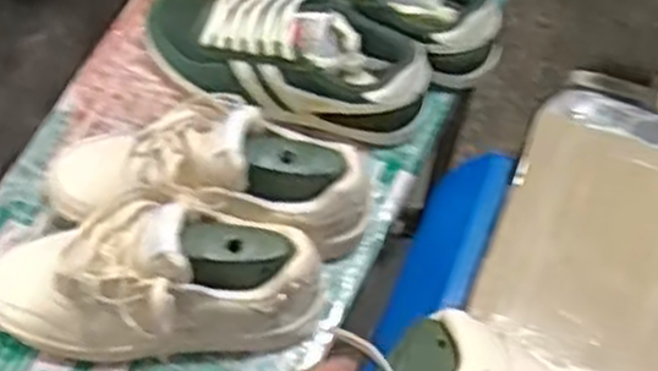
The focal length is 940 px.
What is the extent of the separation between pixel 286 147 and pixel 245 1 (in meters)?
0.160

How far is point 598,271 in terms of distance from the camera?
695 mm

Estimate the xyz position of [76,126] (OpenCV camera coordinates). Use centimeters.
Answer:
(-22.4, -5.2, 82.1)

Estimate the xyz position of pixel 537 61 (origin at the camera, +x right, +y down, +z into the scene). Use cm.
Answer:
(36.0, -21.4, 163.5)

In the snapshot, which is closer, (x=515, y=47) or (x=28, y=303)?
(x=28, y=303)

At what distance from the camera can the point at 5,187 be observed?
800 millimetres

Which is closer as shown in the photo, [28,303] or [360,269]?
[28,303]

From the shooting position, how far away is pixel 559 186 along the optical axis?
28.47 inches

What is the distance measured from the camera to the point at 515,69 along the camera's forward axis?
1640 millimetres

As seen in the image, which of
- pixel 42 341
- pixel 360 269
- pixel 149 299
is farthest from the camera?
pixel 360 269

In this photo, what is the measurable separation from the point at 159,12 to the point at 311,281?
0.287 metres

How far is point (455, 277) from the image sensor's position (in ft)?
2.467

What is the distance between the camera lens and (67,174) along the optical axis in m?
0.746

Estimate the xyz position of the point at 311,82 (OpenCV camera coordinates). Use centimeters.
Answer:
(-1.5, -8.5, 77.0)

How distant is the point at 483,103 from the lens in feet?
5.420

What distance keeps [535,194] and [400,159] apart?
0.433 feet

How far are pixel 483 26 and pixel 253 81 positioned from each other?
19.5cm

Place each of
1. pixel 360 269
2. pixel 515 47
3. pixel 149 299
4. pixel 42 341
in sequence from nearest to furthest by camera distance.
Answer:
pixel 149 299 < pixel 42 341 < pixel 360 269 < pixel 515 47

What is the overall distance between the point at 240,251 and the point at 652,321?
294mm

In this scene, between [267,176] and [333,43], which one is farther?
[333,43]

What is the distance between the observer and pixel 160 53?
0.815 metres

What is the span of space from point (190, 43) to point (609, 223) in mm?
369

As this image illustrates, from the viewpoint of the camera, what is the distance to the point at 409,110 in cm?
78.8
